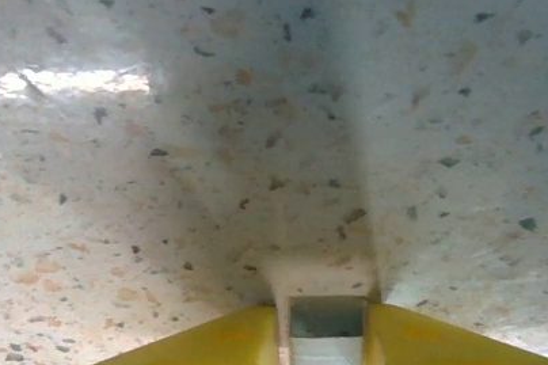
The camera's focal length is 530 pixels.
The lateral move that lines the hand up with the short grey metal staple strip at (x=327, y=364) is 0.1 centimetres to the right.
